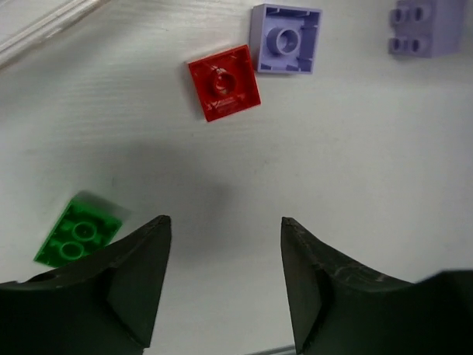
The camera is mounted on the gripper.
Suppose the robot spins its wrist half a turn around the camera's viewing axis. Would the tiny red brick seen at (223, 77) then appear right or left of the blocky green brick seen at (85, 228)?
Answer:
Left.
If the blocky green brick seen at (85, 228) tows the tiny red brick seen at (223, 77) behind it, which way is the pair heading in the image, left or right?
Answer:
Left.
Suppose the photo is turned upside down. Does the blocky green brick seen at (85, 228) end up nearer the top than the tiny red brick seen at (223, 77)?
Answer:
Yes.
